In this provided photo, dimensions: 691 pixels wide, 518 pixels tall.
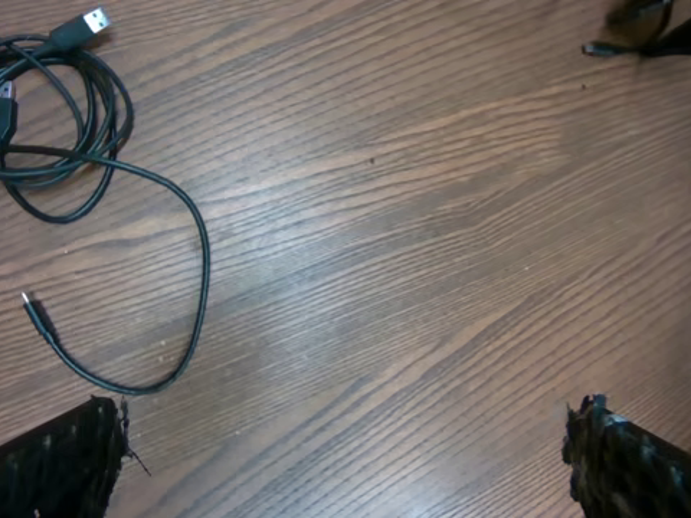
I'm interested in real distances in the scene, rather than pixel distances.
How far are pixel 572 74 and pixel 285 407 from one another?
0.377m

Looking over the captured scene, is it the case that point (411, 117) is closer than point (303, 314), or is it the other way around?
point (303, 314)

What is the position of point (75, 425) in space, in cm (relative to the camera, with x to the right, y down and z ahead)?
(-4.7, 2.9, 8.2)

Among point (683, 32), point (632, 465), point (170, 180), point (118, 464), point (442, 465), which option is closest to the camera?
point (632, 465)

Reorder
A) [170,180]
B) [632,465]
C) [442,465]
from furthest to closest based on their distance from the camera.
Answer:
[442,465], [170,180], [632,465]

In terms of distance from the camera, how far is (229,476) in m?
0.319

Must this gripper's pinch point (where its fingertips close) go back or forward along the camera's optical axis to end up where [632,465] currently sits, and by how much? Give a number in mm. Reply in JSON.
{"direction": "back", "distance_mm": 19}

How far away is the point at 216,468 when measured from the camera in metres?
0.318

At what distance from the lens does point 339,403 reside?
341 mm

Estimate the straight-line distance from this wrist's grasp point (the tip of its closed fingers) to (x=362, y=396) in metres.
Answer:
0.259

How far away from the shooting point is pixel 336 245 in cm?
35.2

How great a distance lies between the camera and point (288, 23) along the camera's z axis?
36.2cm

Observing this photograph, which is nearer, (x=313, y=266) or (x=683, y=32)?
(x=313, y=266)

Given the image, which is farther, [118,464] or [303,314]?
[303,314]

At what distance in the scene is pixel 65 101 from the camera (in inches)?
12.62

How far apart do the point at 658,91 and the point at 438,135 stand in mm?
237

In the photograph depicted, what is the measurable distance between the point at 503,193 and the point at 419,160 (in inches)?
3.04

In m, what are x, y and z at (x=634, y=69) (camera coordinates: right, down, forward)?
(0.272, -0.178, 0.433)

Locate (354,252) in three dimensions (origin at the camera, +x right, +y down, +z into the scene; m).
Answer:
(0.007, -0.005, 0.355)

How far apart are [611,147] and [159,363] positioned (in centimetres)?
41.7

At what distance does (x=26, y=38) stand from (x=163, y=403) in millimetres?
258

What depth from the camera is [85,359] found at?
30.7 cm

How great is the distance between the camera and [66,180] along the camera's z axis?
316mm

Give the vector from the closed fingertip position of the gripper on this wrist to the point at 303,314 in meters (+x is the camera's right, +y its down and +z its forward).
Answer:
(-0.031, 0.006, 0.247)

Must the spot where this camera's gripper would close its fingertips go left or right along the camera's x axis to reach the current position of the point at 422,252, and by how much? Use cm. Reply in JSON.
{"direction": "right", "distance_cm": 6.0}

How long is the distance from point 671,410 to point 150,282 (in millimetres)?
445

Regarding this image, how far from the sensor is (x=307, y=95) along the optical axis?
0.359 meters
